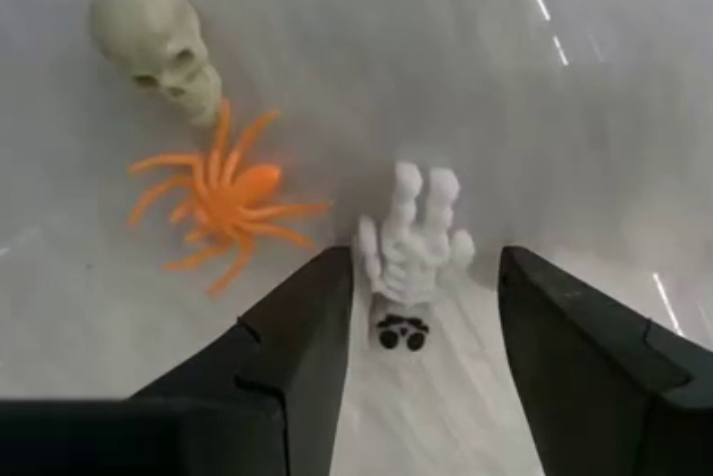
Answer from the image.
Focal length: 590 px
is it lined up with the orange spider seen at [224, 199] within 2 cm or not
True or false?
Answer:
false
I need to line up with the small white figurine seen at [415, 256]. How far sideways?
Answer:
Maybe 0.4 cm left.
How much do I need to move up or down, in my own frame, to center the gripper on the small white figurine seen at [415, 256]?
Answer:
0.4 cm up in the wrist view.
How far is the orange spider seen at [224, 199] beyond where the jaws currently end, along the gripper axis?
Answer:
Approximately 0.6 cm.
